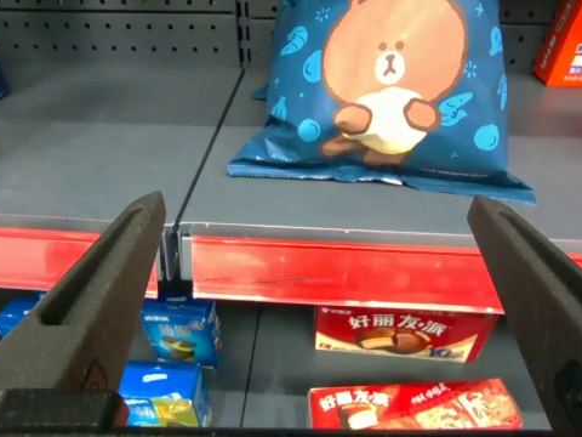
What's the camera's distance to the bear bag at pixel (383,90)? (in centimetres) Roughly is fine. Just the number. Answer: 25
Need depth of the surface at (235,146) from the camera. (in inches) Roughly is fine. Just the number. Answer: 13
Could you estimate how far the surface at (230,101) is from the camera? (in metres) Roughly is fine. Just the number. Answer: 0.40
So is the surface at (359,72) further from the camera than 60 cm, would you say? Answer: no
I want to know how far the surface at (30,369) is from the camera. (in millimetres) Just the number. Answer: 66
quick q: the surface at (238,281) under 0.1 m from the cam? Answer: no
